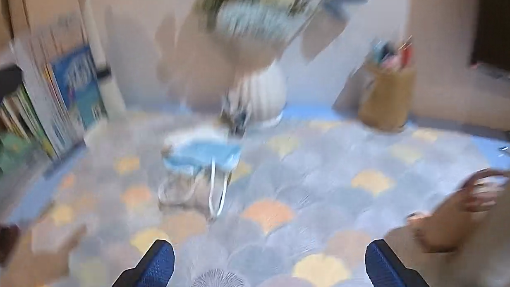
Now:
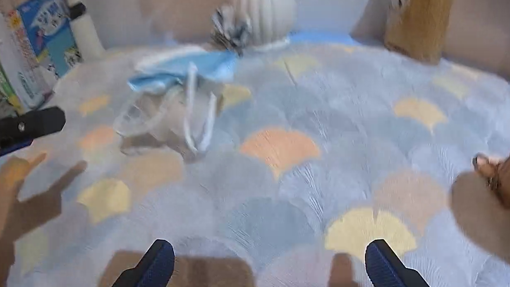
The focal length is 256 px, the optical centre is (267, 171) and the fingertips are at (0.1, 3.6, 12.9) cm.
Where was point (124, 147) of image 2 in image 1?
[160, 206]
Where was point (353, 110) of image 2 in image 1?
[322, 183]
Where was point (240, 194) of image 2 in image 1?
[243, 243]
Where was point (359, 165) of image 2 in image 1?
[320, 225]
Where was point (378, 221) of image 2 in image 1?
[326, 263]
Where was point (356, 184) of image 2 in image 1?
[316, 237]
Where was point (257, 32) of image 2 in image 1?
[255, 113]
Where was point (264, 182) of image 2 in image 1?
[257, 235]
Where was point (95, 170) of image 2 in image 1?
[138, 222]
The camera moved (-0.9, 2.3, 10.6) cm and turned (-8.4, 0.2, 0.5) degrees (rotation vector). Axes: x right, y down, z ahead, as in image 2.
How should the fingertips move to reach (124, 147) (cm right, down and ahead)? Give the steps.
Match in image 1: (160, 206)
Lens distortion: too large to triangulate
Depth ≈ 20.7 cm
Right of the camera ≈ -13.1 cm
Down from the camera ≈ -2.2 cm
From the fingertips = (right, down, depth) − fingertips = (-13.1, -2.2, 20.7) − (0.1, 3.6, 12.9) = (-13.2, -5.8, 7.8) cm
Would the fingertips close on that exact spot? no
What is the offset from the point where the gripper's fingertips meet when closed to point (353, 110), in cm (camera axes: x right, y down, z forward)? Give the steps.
Match in image 1: (322, 183)
Lens distortion: too large to triangulate
Depth ≈ 21.4 cm
Right of the camera ≈ 7.7 cm
Down from the camera ≈ -5.5 cm
From the fingertips = (right, down, depth) − fingertips = (7.7, -5.5, 21.4) − (0.1, 3.6, 12.9) = (7.6, -9.1, 8.5) cm
Would the fingertips close on that exact spot? no
